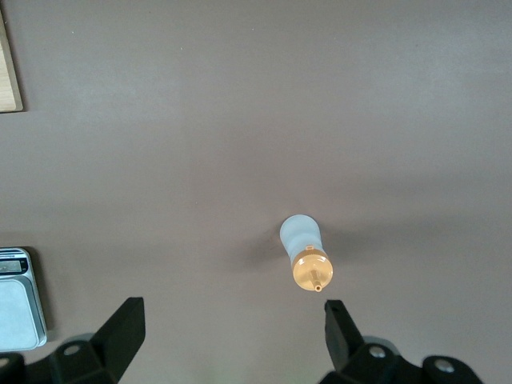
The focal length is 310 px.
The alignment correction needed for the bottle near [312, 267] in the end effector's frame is 8.4 centimeters right and 6.5 centimeters down.
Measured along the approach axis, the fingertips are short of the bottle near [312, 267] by 23.5 centimeters.
